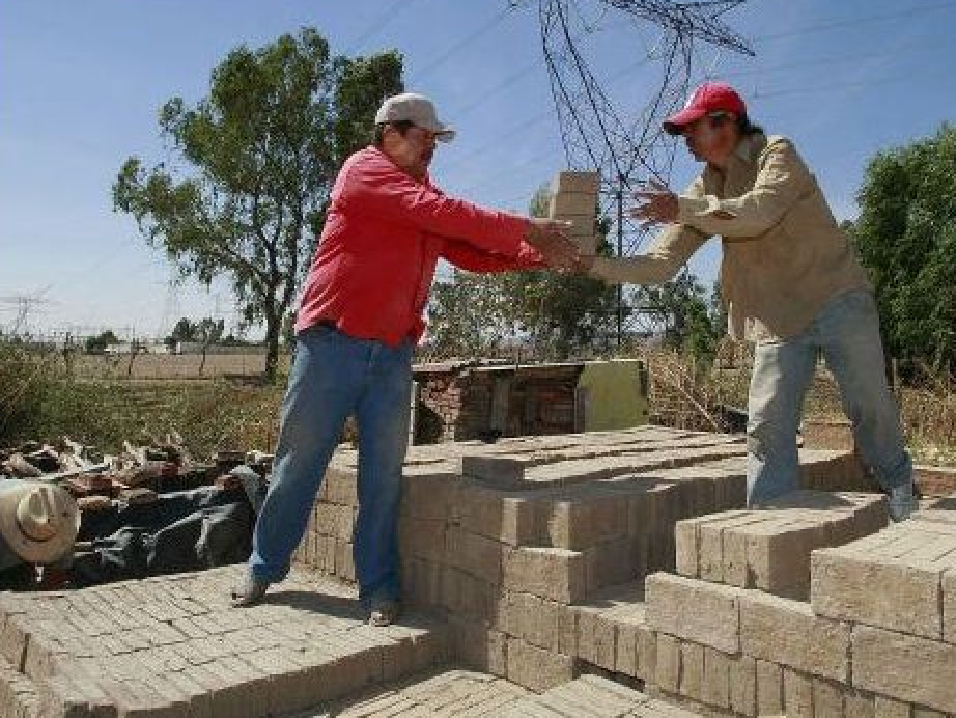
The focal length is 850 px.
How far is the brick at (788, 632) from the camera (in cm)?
247.7
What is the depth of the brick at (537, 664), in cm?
317.8
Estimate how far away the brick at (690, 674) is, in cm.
269.7
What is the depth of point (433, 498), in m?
3.786
